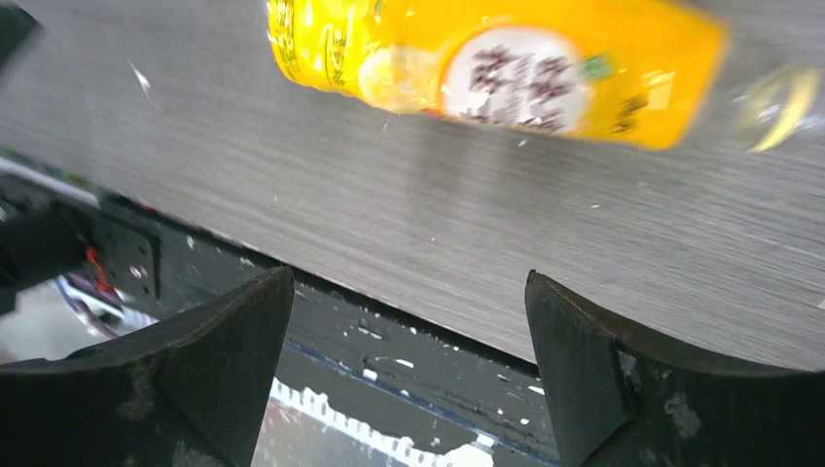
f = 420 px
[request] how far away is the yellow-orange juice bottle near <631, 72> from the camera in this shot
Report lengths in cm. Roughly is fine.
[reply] 14
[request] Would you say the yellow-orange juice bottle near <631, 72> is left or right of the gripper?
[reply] right
